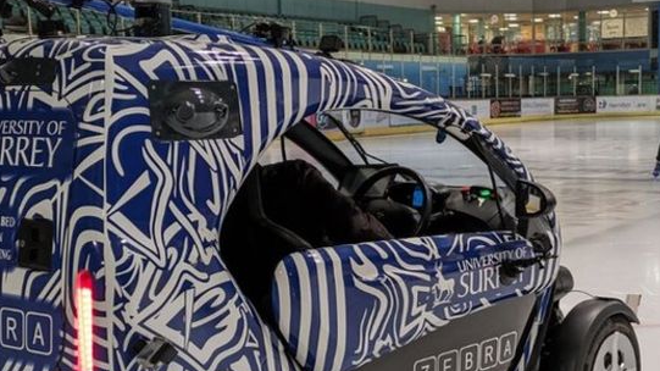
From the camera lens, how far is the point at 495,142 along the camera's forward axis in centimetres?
279

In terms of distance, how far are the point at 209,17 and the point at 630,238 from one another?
2284cm

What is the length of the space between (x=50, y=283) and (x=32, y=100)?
37 centimetres

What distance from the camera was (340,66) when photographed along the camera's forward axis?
90.7 inches

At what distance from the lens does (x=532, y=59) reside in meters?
43.2

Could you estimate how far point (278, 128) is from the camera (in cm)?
210

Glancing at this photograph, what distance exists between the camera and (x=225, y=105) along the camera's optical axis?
6.51ft

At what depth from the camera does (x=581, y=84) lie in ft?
128

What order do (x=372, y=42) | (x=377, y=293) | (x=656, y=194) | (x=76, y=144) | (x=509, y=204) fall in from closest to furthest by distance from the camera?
1. (x=76, y=144)
2. (x=377, y=293)
3. (x=509, y=204)
4. (x=656, y=194)
5. (x=372, y=42)

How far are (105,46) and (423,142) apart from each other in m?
20.5

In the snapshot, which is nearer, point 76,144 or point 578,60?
point 76,144

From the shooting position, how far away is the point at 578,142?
2118 centimetres

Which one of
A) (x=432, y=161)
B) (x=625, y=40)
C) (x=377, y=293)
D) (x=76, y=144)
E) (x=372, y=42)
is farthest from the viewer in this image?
(x=625, y=40)

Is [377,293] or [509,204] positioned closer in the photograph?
[377,293]

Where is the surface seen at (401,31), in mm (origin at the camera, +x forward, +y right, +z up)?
(37873, 2942, 6239)

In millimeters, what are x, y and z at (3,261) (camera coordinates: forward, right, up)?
(2000, -665, -159)

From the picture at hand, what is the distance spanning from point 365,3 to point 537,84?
7861mm

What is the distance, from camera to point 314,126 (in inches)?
115

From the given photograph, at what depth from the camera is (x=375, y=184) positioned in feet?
10.6

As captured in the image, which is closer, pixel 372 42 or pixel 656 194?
pixel 656 194

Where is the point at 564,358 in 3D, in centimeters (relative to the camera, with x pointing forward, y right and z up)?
(294, 76, -56)

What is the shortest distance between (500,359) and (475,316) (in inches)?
9.7

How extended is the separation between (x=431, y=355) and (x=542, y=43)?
43.0m
